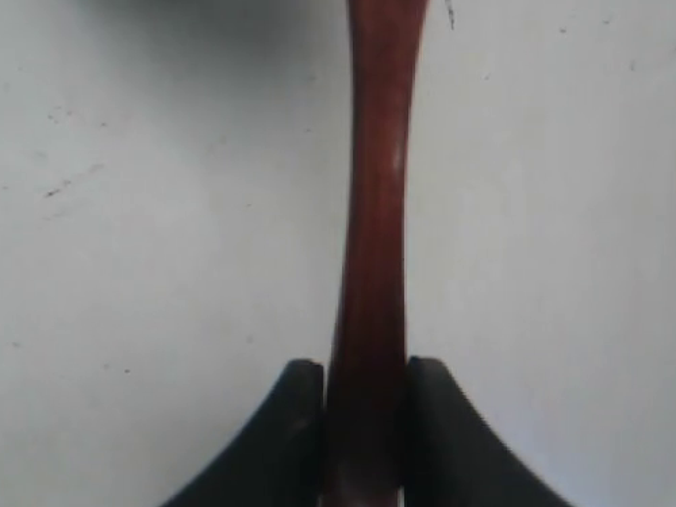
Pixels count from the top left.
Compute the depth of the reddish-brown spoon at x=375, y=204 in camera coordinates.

About 9.9 centimetres from the camera.

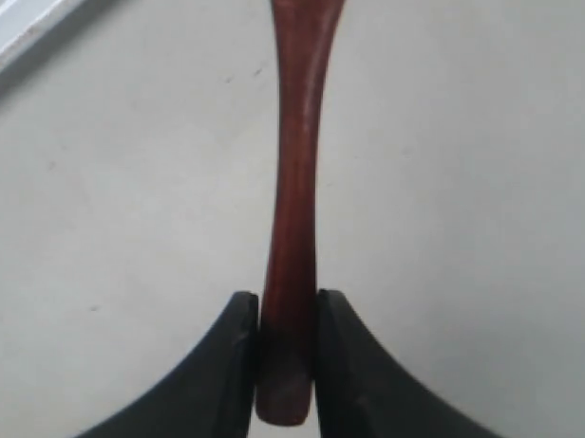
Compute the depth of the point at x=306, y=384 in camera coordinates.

About 11.1 centimetres from the camera.

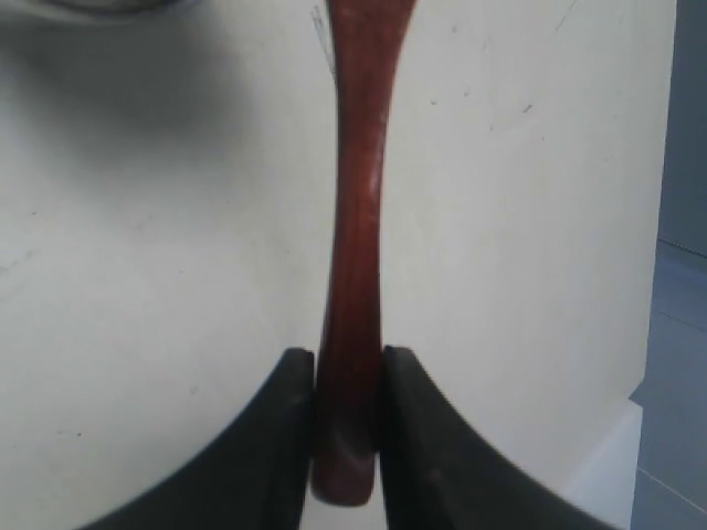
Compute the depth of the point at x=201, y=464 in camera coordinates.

About 7.3 centimetres from the camera.

